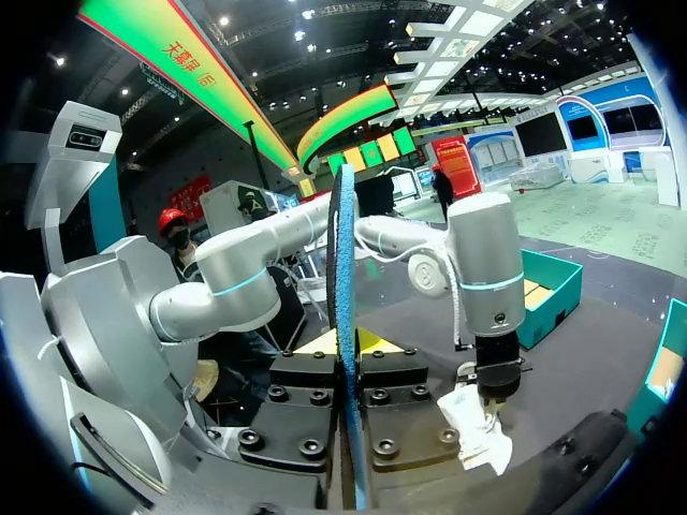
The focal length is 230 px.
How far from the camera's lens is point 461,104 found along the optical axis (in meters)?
7.39

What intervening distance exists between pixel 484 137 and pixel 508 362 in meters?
9.31

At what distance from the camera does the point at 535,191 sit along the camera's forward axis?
491.8 cm

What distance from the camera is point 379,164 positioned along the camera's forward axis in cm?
780.8

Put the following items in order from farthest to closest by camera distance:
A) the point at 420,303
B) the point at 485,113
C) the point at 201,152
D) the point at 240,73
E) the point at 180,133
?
the point at 485,113
the point at 201,152
the point at 180,133
the point at 240,73
the point at 420,303

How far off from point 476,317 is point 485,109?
10917 millimetres

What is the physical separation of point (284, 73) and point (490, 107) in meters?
8.39

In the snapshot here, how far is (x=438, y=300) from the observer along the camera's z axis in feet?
3.10

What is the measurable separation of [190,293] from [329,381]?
1.395 ft

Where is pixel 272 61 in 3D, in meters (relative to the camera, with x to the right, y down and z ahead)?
(-2.040, -4.971, 4.336)

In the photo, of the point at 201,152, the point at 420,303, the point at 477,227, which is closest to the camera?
the point at 477,227

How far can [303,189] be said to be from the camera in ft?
25.84

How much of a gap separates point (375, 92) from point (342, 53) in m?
1.92

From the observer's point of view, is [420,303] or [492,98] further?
[492,98]

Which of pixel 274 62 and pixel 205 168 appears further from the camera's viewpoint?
pixel 205 168

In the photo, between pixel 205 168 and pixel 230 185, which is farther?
pixel 205 168

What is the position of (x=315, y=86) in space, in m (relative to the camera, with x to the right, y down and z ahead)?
(-1.057, -5.125, 5.897)

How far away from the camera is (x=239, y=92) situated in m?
4.44

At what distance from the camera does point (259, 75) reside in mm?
4667

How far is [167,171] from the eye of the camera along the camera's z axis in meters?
5.45

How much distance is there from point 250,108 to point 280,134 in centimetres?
208.8

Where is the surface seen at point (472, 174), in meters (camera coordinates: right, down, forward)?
(4.553, -2.656, 7.129)

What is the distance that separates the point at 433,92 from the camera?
6702mm
